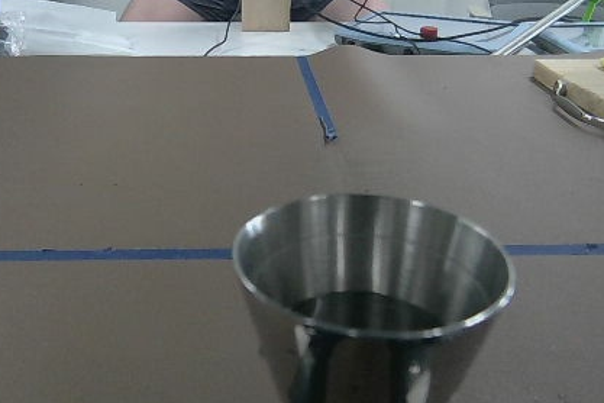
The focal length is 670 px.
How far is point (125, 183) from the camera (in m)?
0.422
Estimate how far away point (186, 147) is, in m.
0.478
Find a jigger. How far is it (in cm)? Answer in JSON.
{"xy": [374, 295], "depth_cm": 18.4}
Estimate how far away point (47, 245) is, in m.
0.352
